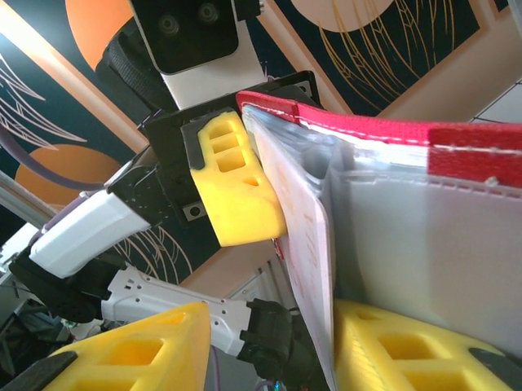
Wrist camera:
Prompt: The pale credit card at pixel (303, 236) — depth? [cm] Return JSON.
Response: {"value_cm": 8.1}

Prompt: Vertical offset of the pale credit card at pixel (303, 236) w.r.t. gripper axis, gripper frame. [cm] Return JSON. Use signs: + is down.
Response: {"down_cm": -2.8}

